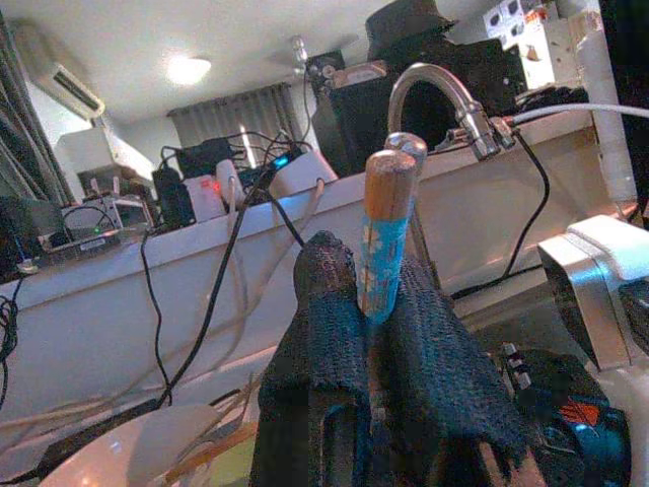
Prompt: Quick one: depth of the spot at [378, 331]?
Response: It's roughly 3.0 inches from the lens.

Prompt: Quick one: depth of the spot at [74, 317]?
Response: It's roughly 20.0 inches from the lens.

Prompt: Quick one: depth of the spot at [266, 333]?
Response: It's roughly 22.6 inches from the lens.

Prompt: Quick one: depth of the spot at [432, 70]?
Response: It's roughly 16.3 inches from the lens.

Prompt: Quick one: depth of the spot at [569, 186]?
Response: It's roughly 26.5 inches from the lens.

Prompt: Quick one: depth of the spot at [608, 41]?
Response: It's roughly 19.9 inches from the lens.

